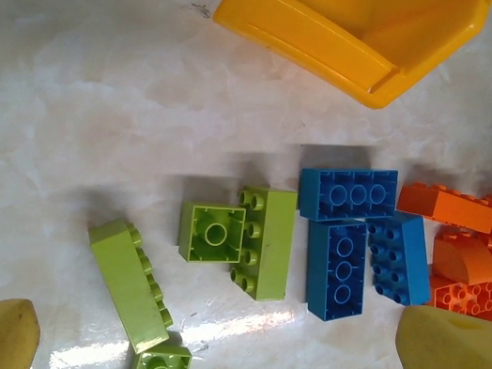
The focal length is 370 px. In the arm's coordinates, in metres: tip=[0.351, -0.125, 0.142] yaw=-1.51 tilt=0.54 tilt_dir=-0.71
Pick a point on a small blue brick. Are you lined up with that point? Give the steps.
Small blue brick: at (337, 241)
Going straight down, the gripper lands at: (141, 240)
Error right in the picture ≈ 0.127 m
Error up in the picture ≈ -0.013 m
Picture right, in the arm's axes = (cos(yaw), sin(yaw)) = (cos(-1.51), sin(-1.51)) = (0.061, -0.998)
Picture up, in the arm's axes = (-sin(yaw), cos(yaw)) = (0.998, 0.061)
Move = error right × picture right + error up × picture up = 0.127 × (0.061, -0.998) + (-0.013) × (0.998, 0.061) = (-0.005, -0.128) m
New position = tip + move = (0.351, -0.125) + (-0.005, -0.128) = (0.346, -0.253) m
Length of the move = √((-0.005)² + (-0.128)²) = 0.128 m
Lined up (within 0.02 m)? 0.128 ≥ 0.02, so no
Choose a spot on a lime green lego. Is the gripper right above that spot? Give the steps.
Lime green lego: at (260, 272)
Going straight down, the gripper lands at: (141, 240)
Error right in the picture ≈ 0.066 m
Error up in the picture ≈ -0.023 m
Picture right, in the arm's axes = (cos(yaw), sin(yaw)) = (cos(-1.51), sin(-1.51)) = (0.061, -0.998)
Picture up, in the arm's axes = (-sin(yaw), cos(yaw)) = (0.998, 0.061)
Move = error right × picture right + error up × picture up = 0.066 × (0.061, -0.998) + (-0.023) × (0.998, 0.061) = (-0.019, -0.067) m
New position = tip + move = (0.351, -0.125) + (-0.019, -0.067) = (0.332, -0.192) m
Length of the move = √((-0.019)² + (-0.067)²) = 0.070 m
Lined up (within 0.02 m)? 0.070 ≥ 0.02, so no
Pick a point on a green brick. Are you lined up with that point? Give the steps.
Green brick: at (209, 227)
Going straight down, the gripper lands at: (141, 240)
Error right in the picture ≈ 0.042 m
Error up in the picture ≈ 0.001 m
Picture right, in the arm's axes = (cos(yaw), sin(yaw)) = (cos(-1.51), sin(-1.51)) = (0.061, -0.998)
Picture up, in the arm's axes = (-sin(yaw), cos(yaw)) = (0.998, 0.061)
Move = error right × picture right + error up × picture up = 0.042 × (0.061, -0.998) + 0.001 × (0.998, 0.061) = (0.004, -0.042) m
New position = tip + move = (0.351, -0.125) + (0.004, -0.042) = (0.355, -0.167) m
Length of the move = √(0.004² + (-0.042)²) = 0.042 m
Lined up (within 0.02 m)? 0.042 ≥ 0.02, so no
